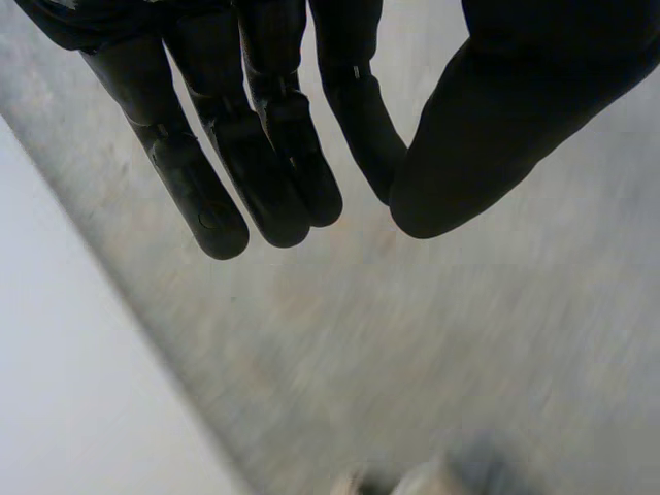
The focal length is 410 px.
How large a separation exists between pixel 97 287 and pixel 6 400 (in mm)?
156

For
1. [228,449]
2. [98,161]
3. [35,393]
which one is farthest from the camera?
[98,161]

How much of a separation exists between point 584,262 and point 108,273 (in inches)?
23.08

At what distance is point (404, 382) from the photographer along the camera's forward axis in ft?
1.514

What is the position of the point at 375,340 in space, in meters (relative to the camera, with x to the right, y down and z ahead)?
(0.052, 0.105, 0.473)

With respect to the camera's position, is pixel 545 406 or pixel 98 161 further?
pixel 98 161

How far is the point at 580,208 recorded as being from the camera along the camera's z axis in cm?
46.1

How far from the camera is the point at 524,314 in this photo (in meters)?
0.452

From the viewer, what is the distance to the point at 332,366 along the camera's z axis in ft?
1.563

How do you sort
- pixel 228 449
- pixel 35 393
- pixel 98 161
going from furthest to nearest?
pixel 98 161
pixel 228 449
pixel 35 393

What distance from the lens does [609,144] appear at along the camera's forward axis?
466mm

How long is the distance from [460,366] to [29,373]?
0.461m

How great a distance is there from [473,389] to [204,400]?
1.046 feet

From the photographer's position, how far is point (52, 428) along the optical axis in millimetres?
401

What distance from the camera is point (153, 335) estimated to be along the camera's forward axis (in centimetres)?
51.8

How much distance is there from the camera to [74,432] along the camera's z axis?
41.0cm

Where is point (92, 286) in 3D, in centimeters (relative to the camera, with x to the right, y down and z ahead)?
(-30.4, 4.5, 51.1)

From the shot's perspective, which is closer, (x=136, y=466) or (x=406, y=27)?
(x=136, y=466)

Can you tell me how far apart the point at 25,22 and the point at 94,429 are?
0.631 meters

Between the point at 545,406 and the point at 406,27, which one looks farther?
the point at 406,27

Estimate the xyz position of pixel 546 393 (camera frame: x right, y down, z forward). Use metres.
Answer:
(0.234, 0.155, 0.437)

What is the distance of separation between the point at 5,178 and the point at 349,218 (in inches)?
17.95

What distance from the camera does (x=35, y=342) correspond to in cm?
43.2
